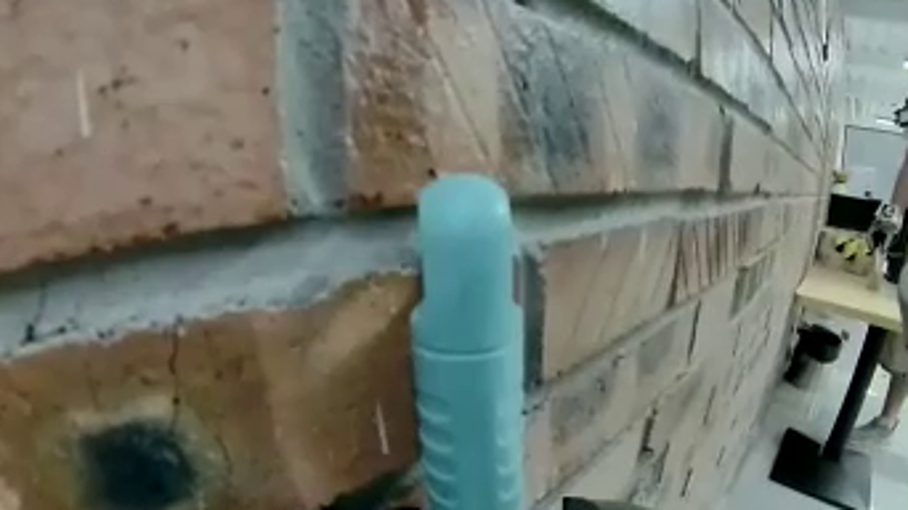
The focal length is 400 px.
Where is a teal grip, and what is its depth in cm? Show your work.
Position in the image: (465, 328)
Edge pixels: (415, 383), (521, 383)
Size in pixels = 521 - 415 = 106 px
Physical size: about 2.3 cm
Distance = focal length * physical size / size in pixels = 400 * 2.3 / 106 = 8.7 cm
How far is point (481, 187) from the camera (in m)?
0.08
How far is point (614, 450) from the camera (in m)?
0.21
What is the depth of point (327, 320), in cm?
7.4
